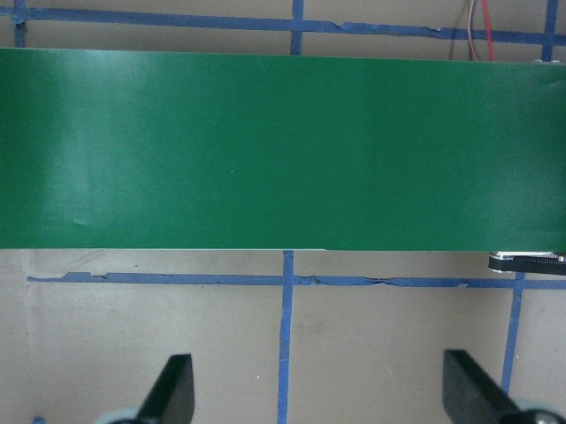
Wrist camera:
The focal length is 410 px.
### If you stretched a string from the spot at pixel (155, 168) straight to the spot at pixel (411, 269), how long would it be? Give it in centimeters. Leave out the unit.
26.6

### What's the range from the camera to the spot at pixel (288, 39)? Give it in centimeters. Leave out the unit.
37.2

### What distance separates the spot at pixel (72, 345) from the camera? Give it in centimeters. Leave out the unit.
41.1

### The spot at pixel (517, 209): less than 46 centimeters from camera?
Yes.

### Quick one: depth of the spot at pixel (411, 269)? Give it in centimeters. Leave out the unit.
41.7

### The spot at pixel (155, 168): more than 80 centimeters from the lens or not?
No.

